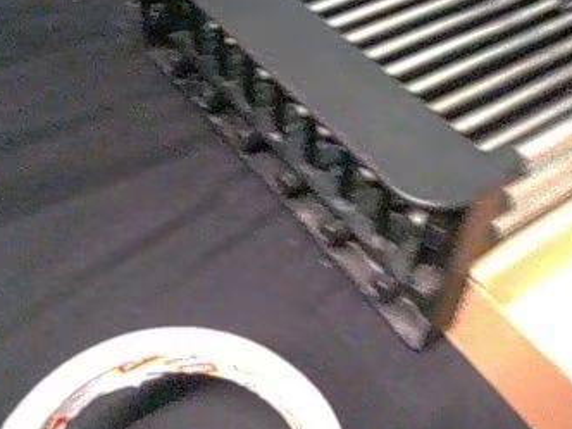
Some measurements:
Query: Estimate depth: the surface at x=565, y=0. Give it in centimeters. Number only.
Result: 38
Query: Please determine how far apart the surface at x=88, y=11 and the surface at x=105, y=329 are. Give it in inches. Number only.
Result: 8
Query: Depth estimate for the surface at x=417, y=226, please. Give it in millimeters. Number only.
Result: 219
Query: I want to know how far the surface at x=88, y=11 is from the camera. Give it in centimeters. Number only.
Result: 39
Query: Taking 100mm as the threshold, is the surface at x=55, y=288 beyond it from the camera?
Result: yes
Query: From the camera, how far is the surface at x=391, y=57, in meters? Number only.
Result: 0.35
